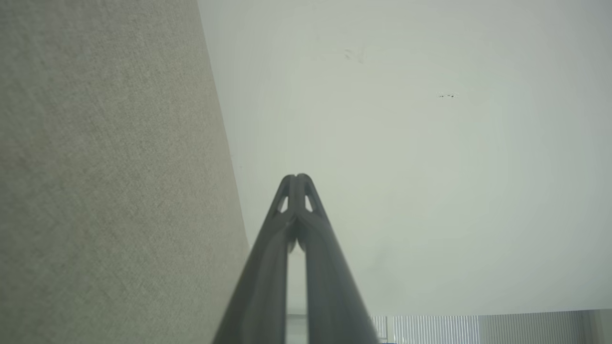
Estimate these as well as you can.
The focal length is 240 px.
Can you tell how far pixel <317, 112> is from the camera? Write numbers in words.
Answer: Sixty centimetres.
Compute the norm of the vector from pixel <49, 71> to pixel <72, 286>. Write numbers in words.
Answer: Thirteen centimetres.
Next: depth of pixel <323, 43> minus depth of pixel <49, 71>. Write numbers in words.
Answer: Thirty-eight centimetres.
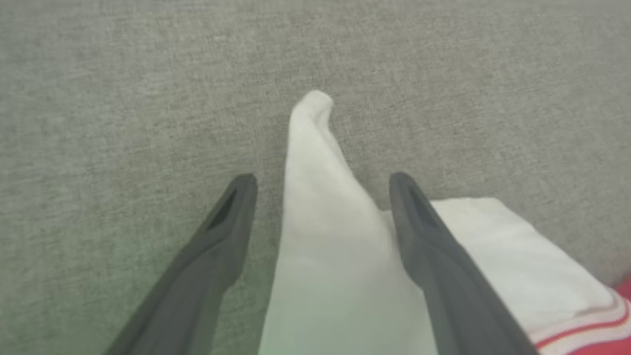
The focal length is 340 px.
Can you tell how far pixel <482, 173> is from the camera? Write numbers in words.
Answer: Fourteen centimetres.
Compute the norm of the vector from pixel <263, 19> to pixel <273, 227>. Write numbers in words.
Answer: Nine centimetres.
